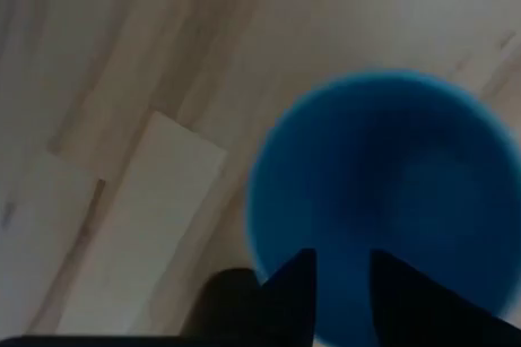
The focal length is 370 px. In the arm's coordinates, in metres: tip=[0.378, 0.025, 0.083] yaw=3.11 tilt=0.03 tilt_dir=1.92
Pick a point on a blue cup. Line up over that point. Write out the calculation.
Blue cup: pixel (390, 174)
Going straight down, the gripper lands at: (334, 198)
Gap right in the picture ≈ 0.029 m
Gap up in the picture ≈ 0.007 m
Picture right, in the arm's axes = (cos(yaw), sin(yaw)) = (cos(3.11), sin(3.11)) = (-1.000, 0.032)
Picture up, in the arm's axes = (-sin(yaw), cos(yaw)) = (-0.032, -1.000)
Move = gap right · picture right + gap up · picture up = 0.029 · (-1.000, 0.032) + 0.007 · (-0.032, -1.000) = (-0.029, -0.006) m
Goal = tip + move = (0.378, 0.025) + (-0.029, -0.006) = (0.349, 0.019) m
Distance to move = √((-0.029)² + (-0.006)²) = 0.030 m
Lined up to begin with (within 0.02 m)? 0.030 ≥ 0.02, so no
